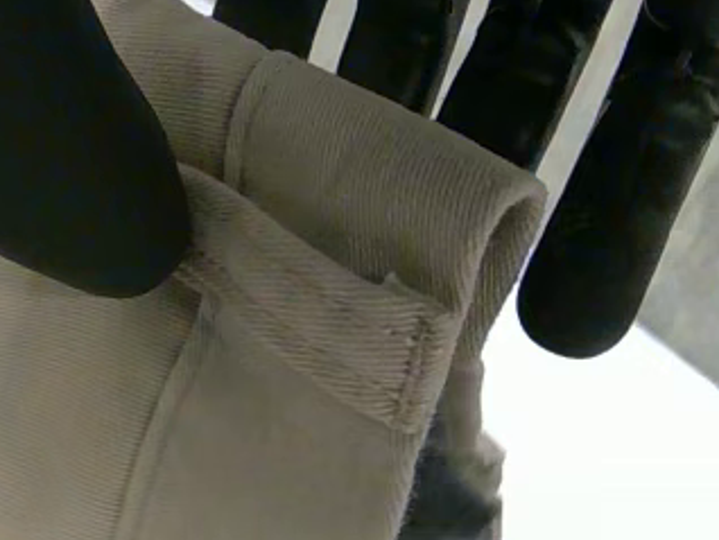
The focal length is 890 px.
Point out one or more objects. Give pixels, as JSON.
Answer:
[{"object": "waistband", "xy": [338, 247]}]

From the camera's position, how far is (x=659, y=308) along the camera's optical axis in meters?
0.671

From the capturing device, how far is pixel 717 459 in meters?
0.552

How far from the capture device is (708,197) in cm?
64.9

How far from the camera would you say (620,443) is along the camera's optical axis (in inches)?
20.46

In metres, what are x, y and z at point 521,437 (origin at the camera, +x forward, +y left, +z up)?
(0.486, -0.087, -0.092)

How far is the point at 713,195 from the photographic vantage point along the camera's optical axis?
2.127ft

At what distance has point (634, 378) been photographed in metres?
0.595

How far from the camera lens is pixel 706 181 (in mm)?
650

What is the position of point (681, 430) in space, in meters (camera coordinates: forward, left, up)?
(0.563, -0.201, -0.101)

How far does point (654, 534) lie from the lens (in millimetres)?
457
